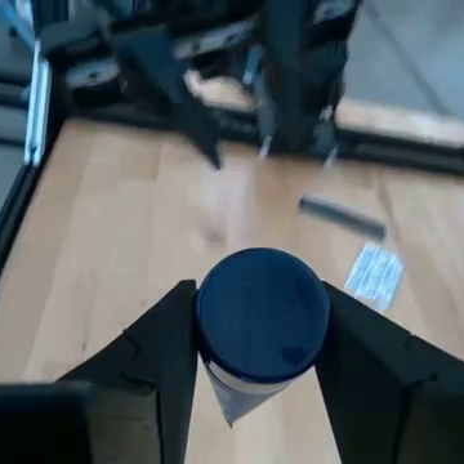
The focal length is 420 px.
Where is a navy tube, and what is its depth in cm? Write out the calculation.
Position in the image: (262, 313)
Opposite edges: (214, 266), (293, 379)
Span in pixels = √((293 - 214)² + (379 - 266)²) = 138 px
Real span ≈ 2.8 cm
Distance = focal length × real span / span in pixels = 420 × 2.8 / 138 = 8.5 cm
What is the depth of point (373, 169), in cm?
67.6
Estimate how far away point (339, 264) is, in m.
0.52
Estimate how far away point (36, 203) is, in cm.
49.8
